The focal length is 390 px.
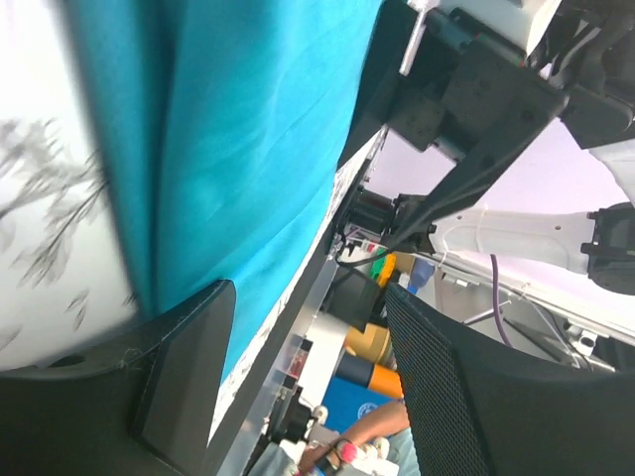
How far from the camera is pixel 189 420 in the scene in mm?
99

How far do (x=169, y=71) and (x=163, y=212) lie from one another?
34mm

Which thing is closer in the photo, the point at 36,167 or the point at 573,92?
the point at 36,167

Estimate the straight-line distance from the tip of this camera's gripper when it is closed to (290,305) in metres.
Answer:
0.281

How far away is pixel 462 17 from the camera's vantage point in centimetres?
22.4

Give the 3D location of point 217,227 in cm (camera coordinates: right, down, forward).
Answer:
(-2.8, -0.4, 11.9)

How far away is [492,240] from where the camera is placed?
20.44 inches

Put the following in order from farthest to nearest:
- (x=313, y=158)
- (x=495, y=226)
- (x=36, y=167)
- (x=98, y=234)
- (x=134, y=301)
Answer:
1. (x=495, y=226)
2. (x=313, y=158)
3. (x=134, y=301)
4. (x=98, y=234)
5. (x=36, y=167)

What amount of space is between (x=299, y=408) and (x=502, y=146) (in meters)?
1.120

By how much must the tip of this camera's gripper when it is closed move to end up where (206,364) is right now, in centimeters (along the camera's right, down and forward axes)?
(-2.9, 1.8, -3.4)

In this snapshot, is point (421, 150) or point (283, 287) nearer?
point (283, 287)

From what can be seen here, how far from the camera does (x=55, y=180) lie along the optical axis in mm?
65

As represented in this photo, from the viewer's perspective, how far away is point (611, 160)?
31.3 cm

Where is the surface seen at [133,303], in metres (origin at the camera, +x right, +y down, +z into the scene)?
(-0.048, 0.017, 0.106)

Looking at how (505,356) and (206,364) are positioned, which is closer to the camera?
(505,356)

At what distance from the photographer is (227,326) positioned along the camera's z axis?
0.465 ft

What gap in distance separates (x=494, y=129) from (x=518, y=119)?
1.3 centimetres

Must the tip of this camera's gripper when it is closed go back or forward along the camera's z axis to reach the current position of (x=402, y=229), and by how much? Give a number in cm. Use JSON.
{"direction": "forward", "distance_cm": 11.0}

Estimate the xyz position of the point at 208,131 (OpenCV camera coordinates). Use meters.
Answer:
(-0.024, -0.027, 0.094)

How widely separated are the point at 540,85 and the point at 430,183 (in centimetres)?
70.1

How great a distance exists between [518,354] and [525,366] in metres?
0.010

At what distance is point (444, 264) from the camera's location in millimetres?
930

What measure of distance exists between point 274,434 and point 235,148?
1179 mm

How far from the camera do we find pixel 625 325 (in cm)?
88.0

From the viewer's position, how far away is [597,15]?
23.9 centimetres

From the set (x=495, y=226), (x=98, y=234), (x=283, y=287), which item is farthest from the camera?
(x=495, y=226)

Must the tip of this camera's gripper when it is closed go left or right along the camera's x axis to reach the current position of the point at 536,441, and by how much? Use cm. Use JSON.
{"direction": "right", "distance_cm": 3.3}
